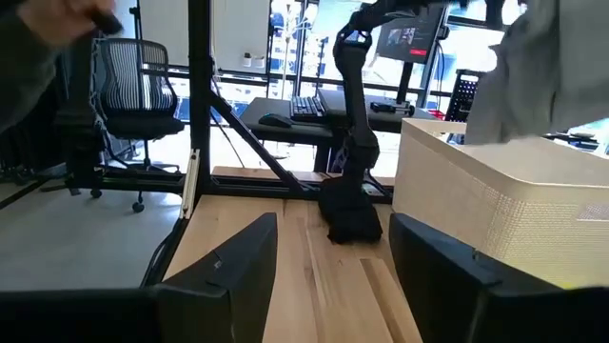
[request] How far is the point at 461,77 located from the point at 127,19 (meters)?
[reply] The distance is about 3.287 m.
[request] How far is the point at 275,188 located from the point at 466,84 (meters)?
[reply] The distance is about 2.293 m.
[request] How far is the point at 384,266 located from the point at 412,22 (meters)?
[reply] The distance is about 1.020 m.
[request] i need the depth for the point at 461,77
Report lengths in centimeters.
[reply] About 246.0 cm from the camera.
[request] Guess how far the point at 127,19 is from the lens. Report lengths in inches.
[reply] About 124.1 in.
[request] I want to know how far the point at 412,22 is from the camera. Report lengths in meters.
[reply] The point at 412,22 sits about 1.189 m away.
